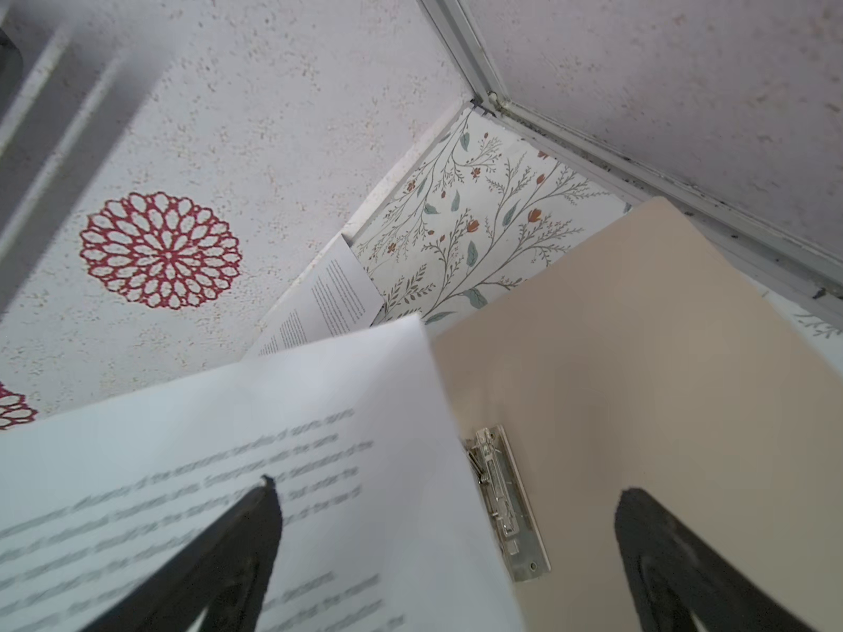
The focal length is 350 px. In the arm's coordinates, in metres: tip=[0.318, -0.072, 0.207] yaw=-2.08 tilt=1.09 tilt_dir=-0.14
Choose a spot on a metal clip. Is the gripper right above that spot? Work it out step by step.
Metal clip: pixel (490, 453)
Spot straight below the gripper: (612, 514)
Error right in the picture ≈ -0.084 m
Error up in the picture ≈ 0.041 m
Picture right, in the arm's axes = (cos(yaw), sin(yaw)) = (cos(-2.08), sin(-2.08)) = (-0.487, -0.873)
Picture up, in the arm's axes = (-sin(yaw), cos(yaw)) = (0.873, -0.487)
Move = error right · picture right + error up · picture up = -0.084 · (-0.487, -0.873) + 0.041 · (0.873, -0.487) = (0.077, 0.053) m
Target = tip + move = (0.318, -0.072) + (0.077, 0.053) = (0.395, -0.019) m
Distance to move = √(0.077² + 0.053²) = 0.093 m
Lined up (within 0.02 m)? 0.093 ≥ 0.02, so no
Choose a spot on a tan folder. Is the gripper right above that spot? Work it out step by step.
Tan folder: pixel (644, 376)
Spot straight below the gripper: (612, 514)
Error right in the picture ≈ 0.040 m
Error up in the picture ≈ 0.081 m
Picture right, in the arm's axes = (cos(yaw), sin(yaw)) = (cos(-2.08), sin(-2.08)) = (-0.487, -0.873)
Picture up, in the arm's axes = (-sin(yaw), cos(yaw)) = (0.873, -0.487)
Move = error right · picture right + error up · picture up = 0.040 · (-0.487, -0.873) + 0.081 · (0.873, -0.487) = (0.051, -0.074) m
Target = tip + move = (0.318, -0.072) + (0.051, -0.074) = (0.369, -0.146) m
Distance to move = √(0.051² + (-0.074)²) = 0.090 m
Lined up (within 0.02 m)? 0.090 ≥ 0.02, so no
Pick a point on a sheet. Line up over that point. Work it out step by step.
Sheet: pixel (335, 301)
Spot straight below the gripper: (612, 514)
Error right in the picture ≈ -0.321 m
Error up in the picture ≈ 0.255 m
Picture right, in the arm's axes = (cos(yaw), sin(yaw)) = (cos(-2.08), sin(-2.08)) = (-0.487, -0.873)
Picture up, in the arm's axes = (-sin(yaw), cos(yaw)) = (0.873, -0.487)
Move = error right · picture right + error up · picture up = -0.321 · (-0.487, -0.873) + 0.255 · (0.873, -0.487) = (0.379, 0.156) m
Target = tip + move = (0.318, -0.072) + (0.379, 0.156) = (0.697, 0.084) m
Distance to move = √(0.379² + 0.156²) = 0.410 m
Lined up before moving (within 0.02 m)? 0.410 ≥ 0.02, so no
